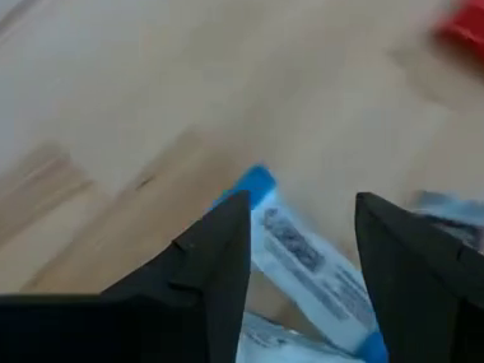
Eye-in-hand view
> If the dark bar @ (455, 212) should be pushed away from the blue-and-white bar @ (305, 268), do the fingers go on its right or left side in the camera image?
Left.
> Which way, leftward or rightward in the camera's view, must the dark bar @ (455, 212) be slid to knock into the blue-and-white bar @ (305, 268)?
Leftward.
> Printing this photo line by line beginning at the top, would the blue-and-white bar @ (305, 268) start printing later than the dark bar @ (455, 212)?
Yes.
